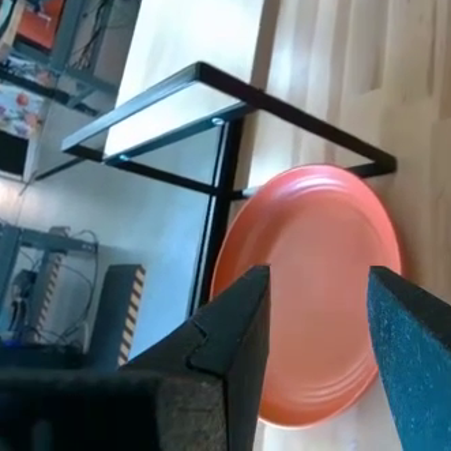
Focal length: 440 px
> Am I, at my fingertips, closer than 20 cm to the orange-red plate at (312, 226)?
no
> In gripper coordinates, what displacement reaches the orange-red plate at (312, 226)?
1.4 cm to the right; 8.6 cm down; 25.1 cm forward
